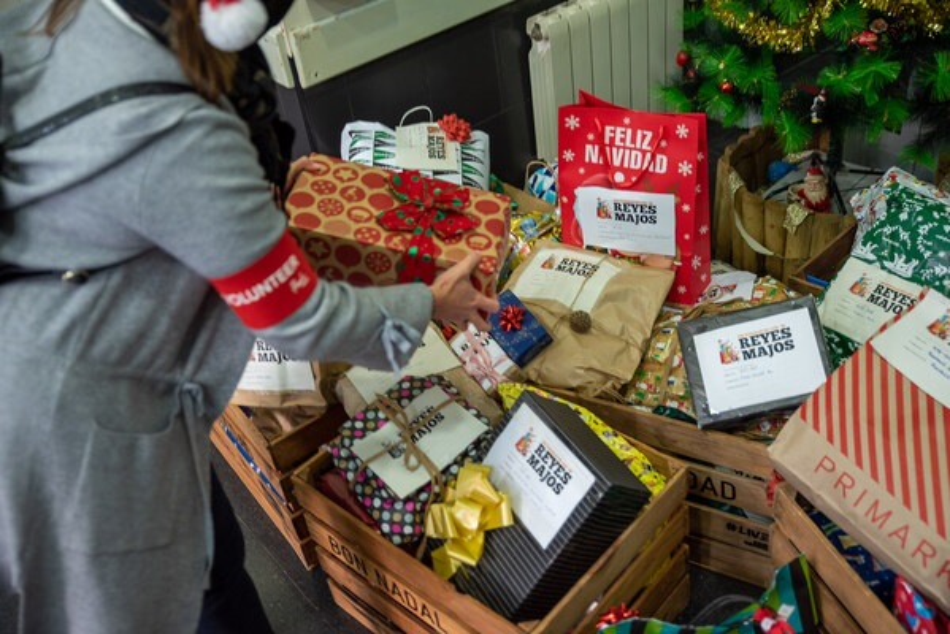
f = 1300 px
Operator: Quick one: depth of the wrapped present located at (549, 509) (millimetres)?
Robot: 1927
